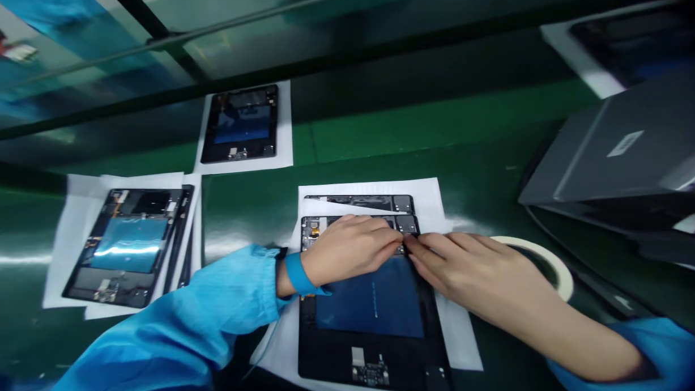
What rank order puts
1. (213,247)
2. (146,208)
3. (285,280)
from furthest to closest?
(146,208), (213,247), (285,280)

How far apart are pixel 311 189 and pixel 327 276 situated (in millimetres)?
163

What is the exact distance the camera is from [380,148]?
12.70 inches

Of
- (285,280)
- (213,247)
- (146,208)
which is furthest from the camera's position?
(146,208)

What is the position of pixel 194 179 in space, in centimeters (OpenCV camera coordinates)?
(-27.9, -4.1, 28.9)

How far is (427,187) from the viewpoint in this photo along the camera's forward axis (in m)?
0.284

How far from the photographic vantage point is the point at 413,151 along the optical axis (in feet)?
1.046

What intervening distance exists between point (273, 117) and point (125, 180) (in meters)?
0.327

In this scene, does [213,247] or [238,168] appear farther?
[238,168]

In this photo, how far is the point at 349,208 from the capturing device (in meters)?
0.275

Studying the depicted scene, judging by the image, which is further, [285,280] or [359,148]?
[359,148]

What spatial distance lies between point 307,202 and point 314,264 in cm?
12.2

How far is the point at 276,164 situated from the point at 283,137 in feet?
0.257

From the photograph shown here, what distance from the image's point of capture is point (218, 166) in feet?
1.013

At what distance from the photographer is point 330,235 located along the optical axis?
21.4 centimetres

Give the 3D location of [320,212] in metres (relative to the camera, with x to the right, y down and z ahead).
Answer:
(-0.040, 0.033, 0.269)

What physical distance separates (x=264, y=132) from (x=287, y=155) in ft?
0.302

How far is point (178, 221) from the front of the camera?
0.255 metres

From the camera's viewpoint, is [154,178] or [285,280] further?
[154,178]

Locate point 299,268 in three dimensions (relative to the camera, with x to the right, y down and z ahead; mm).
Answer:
(-54, 110, 197)

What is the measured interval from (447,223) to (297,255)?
20.1 cm

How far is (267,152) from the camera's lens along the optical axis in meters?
0.321

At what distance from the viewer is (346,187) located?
289mm
